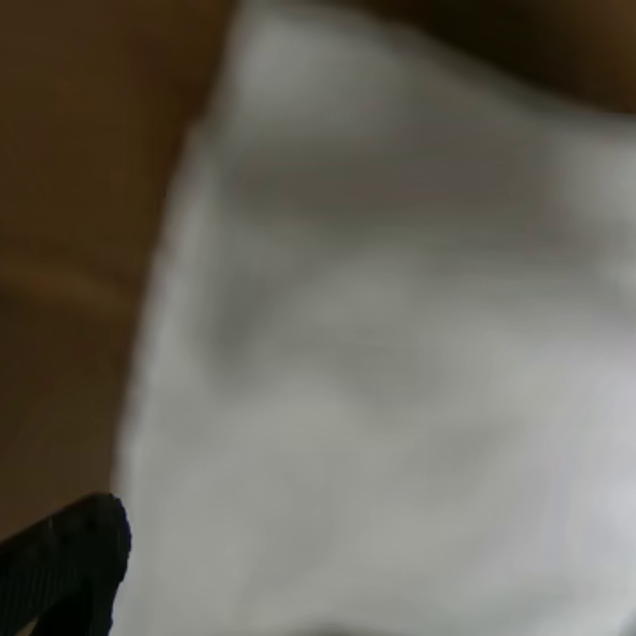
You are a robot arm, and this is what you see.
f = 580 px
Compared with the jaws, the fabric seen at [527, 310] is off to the right.
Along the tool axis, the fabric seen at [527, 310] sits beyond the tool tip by 0.099 m.
